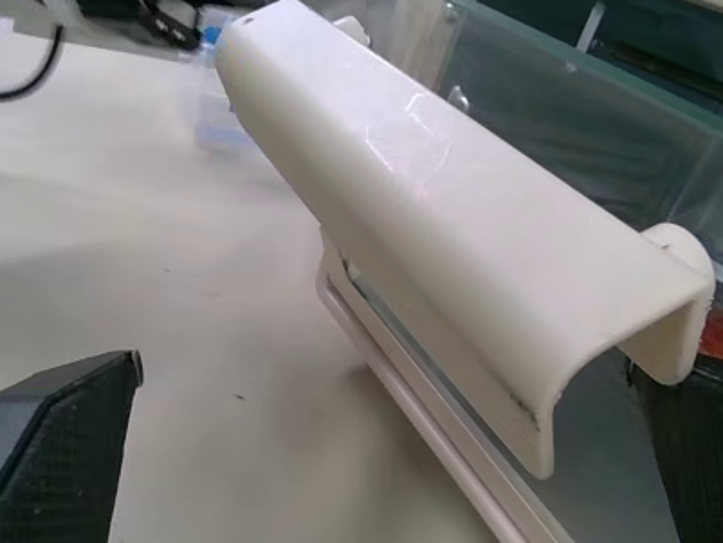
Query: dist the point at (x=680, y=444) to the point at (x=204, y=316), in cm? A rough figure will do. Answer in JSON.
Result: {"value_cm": 26}
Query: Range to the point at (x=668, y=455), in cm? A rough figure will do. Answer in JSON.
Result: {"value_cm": 9}
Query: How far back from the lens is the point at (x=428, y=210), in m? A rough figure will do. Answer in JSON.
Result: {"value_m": 0.09}
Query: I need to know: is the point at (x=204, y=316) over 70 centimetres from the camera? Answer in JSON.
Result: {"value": false}
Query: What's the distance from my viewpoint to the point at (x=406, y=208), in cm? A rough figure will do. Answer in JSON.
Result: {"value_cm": 10}
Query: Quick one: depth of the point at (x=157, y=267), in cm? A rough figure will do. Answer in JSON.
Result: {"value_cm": 35}
